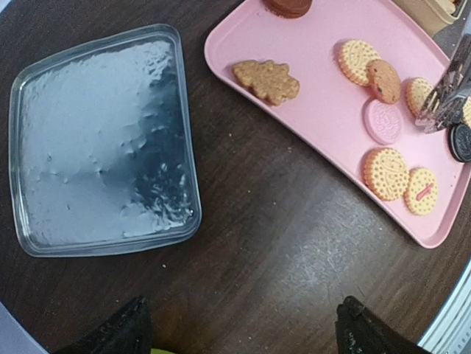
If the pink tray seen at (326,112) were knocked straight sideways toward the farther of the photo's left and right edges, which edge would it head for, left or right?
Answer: left
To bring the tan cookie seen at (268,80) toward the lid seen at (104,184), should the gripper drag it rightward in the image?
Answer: no
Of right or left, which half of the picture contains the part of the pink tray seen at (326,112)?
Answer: right
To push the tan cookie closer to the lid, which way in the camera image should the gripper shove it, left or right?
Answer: left
